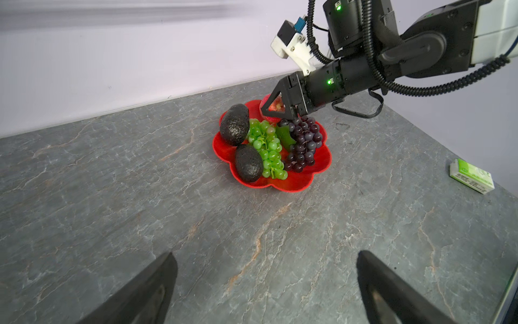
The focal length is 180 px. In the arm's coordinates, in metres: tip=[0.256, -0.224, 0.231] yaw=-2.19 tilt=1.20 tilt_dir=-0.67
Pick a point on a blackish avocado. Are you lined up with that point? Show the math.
Blackish avocado: at (234, 126)
Going straight down, the gripper lands at: (241, 308)
Offset right in the image ≈ -0.032 m
Offset up in the image ≈ 0.251 m
Image right, in the arm's axes = (cos(yaw), sin(yaw)) = (cos(-2.19), sin(-2.19)) = (-0.580, -0.814)
Image up, in the arm's axes = (-sin(yaw), cos(yaw)) = (0.814, -0.580)
Move = offset right × image right + offset up × image up = -0.032 × (-0.580, -0.814) + 0.251 × (0.814, -0.580) = (0.223, -0.120) m
Goal = tip + move = (0.256, -0.224) + (0.223, -0.120) = (0.479, -0.344) m
Length of the move = √(0.223² + (-0.120)²) = 0.253 m
Lined up (within 0.02 m)? 0.253 ≥ 0.02, so no
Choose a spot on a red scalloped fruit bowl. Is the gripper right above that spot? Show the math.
Red scalloped fruit bowl: at (297, 181)
Going straight down, the gripper lands at: (241, 308)
Offset right in the image ≈ 0.097 m
Offset up in the image ≈ 0.182 m
Image right, in the arm's axes = (cos(yaw), sin(yaw)) = (cos(-2.19), sin(-2.19)) = (-0.580, -0.814)
Image up, in the arm's axes = (-sin(yaw), cos(yaw)) = (0.814, -0.580)
Move = offset right × image right + offset up × image up = 0.097 × (-0.580, -0.814) + 0.182 × (0.814, -0.580) = (0.092, -0.185) m
Goal = tip + move = (0.256, -0.224) + (0.092, -0.185) = (0.348, -0.409) m
Length of the move = √(0.092² + (-0.185)²) = 0.207 m
Lined up (within 0.02 m)? 0.207 ≥ 0.02, so no
